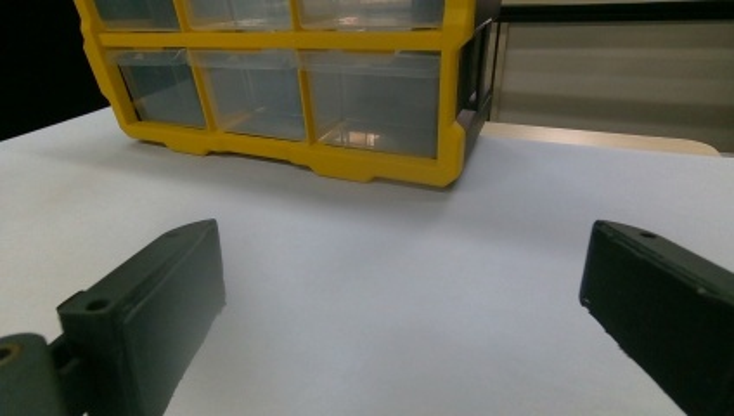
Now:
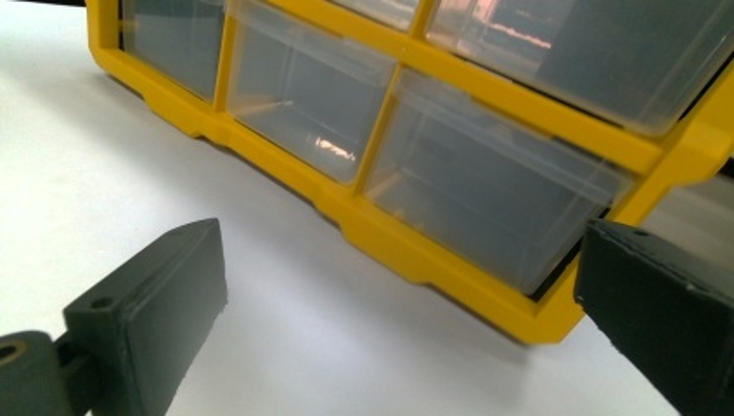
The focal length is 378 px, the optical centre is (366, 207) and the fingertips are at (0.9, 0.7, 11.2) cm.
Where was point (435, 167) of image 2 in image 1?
[364, 109]
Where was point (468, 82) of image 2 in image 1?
[339, 42]
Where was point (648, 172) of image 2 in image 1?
[440, 47]
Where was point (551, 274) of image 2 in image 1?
[438, 137]
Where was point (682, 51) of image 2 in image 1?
out of view
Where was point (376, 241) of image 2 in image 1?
[335, 166]
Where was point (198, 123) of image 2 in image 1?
[203, 144]
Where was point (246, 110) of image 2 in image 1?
[231, 123]
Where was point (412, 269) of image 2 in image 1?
[362, 173]
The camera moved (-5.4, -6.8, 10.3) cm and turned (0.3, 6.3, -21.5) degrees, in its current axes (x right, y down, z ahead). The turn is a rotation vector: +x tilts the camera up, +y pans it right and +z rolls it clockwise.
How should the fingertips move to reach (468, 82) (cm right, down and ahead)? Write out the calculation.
Same point in image 1: (339, 42)
Lens distortion: small
With the camera's turn undone = (339, 42) rotated by (-0.3, -6.3, 21.5) degrees = (360, 37)
Shift in x = 360 - 468 = -108 px
Pixels from centre = 360 - 366 = -6 px
Depth = (focal length * move right - pixels from centre * move ahead) / shift = (378 * (-5.4) - (-6) * 10.3) / (-108) = (-2041.2 - (-61.8)) / (-108) = -1979.4 / (-108) = 18.3 cm
Right of the camera = (x - centre x) * depth / focal length = (468 - 366) * 18.3 / 378 = 4.9 cm
Down from the camera = (y - centre y) * depth / focal length = (82 - 207) * 18.3 / 378 = -6.1 cm
Offset = (right, down, depth) - fingertips = (4.9, -6.1, 18.3) - (0.9, 0.7, 11.2) = (4.0, -6.8, 7.1) cm
Between the fingers? no
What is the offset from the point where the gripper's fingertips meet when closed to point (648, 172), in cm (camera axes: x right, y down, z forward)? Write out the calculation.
Same point in image 1: (440, 47)
Lens distortion: small
With the camera's turn undone = (440, 47) rotated by (-0.3, -6.3, 21.5) degrees = (450, 83)
Shift in x = 450 - 648 = -198 px
Pixels from centre = 450 - 366 = 84 px
Depth = (focal length * move right - pixels from centre * move ahead) / shift = (378 * (-5.4) - 84 * 10.3) / (-198) = (-2041.2 - 865.2) / (-198) = -2906.4 / (-198) = 14.7 cm
Right of the camera = (x - centre x) * depth / focal length = (648 - 366) * 14.7 / 378 = 11.0 cm
Down from the camera = (y - centre y) * depth / focal length = (172 - 207) * 14.7 / 378 = -1.4 cm
Offset = (right, down, depth) - fingertips = (11.0, -1.4, 14.7) - (0.9, 0.7, 11.2) = (10.1, -2.1, 3.5) cm
Between the fingers? no
